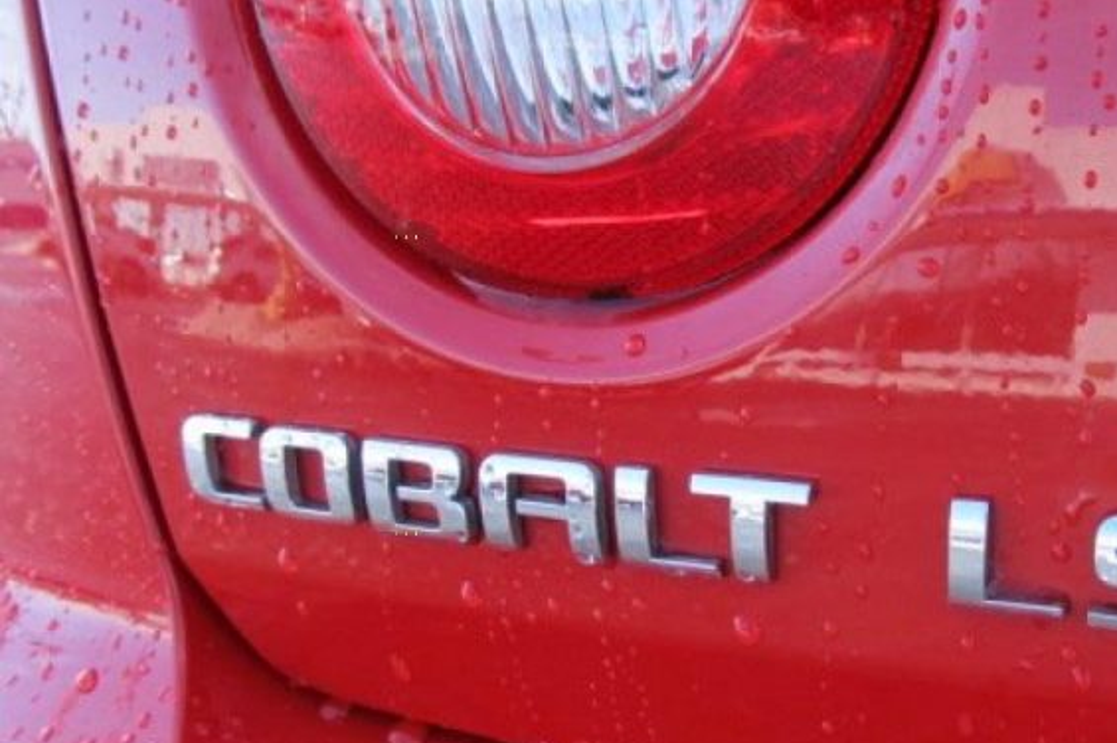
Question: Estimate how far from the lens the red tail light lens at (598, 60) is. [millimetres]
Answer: 532 mm

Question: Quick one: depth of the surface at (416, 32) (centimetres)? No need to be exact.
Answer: 54 cm

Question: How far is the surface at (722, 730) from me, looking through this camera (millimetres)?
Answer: 614 mm

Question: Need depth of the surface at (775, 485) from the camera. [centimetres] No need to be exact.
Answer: 57 cm

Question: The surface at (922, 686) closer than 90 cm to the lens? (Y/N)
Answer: Y

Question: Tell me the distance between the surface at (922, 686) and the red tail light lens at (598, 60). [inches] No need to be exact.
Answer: 7 in

